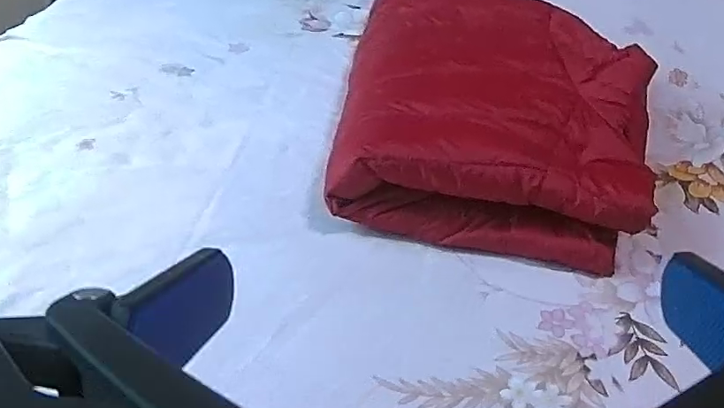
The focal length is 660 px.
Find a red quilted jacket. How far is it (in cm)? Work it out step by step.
Position in the image: (492, 125)
Opposite edges: (347, 87), (643, 161)
Span in the image = sqrt((643 - 347)^2 + (161 - 87)^2) = 305 px
Actual span: about 21.6 cm
Distance from the camera = focal length * actual span / span in the image = 660 * 21.6 / 305 = 46.7 cm
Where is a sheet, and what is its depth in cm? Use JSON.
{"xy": [158, 117], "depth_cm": 51.2}
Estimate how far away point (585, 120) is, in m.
0.441
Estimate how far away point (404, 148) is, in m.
0.401
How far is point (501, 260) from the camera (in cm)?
40.8
